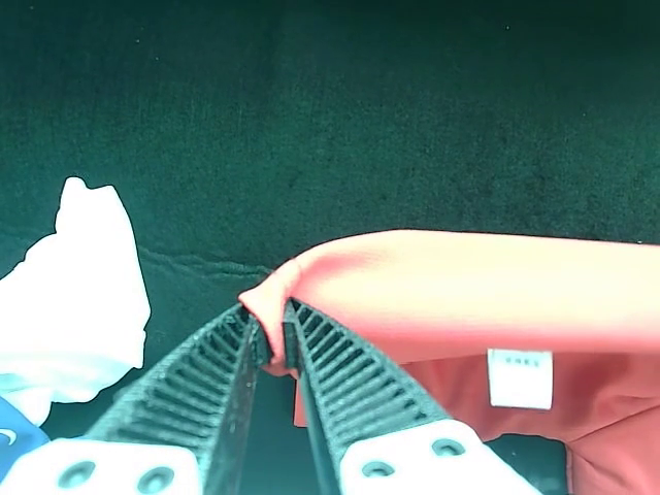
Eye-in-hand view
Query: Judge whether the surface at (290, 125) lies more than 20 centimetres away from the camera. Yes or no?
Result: yes
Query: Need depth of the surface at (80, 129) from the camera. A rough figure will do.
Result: 34 centimetres
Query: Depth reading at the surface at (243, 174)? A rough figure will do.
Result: 33 centimetres
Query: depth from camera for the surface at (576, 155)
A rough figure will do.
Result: 32 centimetres
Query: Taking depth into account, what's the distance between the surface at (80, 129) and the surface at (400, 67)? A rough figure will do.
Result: 23 centimetres
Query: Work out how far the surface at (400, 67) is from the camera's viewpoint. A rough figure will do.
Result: 33 centimetres
